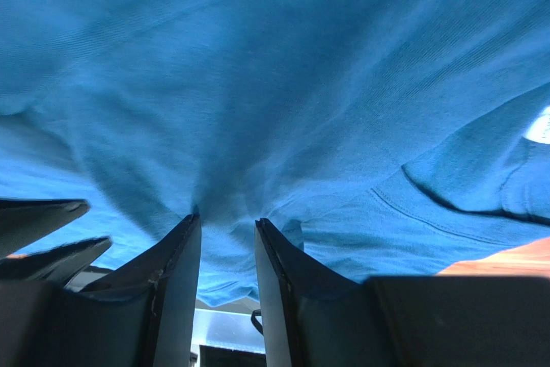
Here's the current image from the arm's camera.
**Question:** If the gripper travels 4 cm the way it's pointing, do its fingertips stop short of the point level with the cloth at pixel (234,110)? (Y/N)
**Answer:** N

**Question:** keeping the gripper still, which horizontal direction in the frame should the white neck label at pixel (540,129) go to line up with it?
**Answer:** left

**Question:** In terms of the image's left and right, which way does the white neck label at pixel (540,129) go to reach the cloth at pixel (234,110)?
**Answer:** left

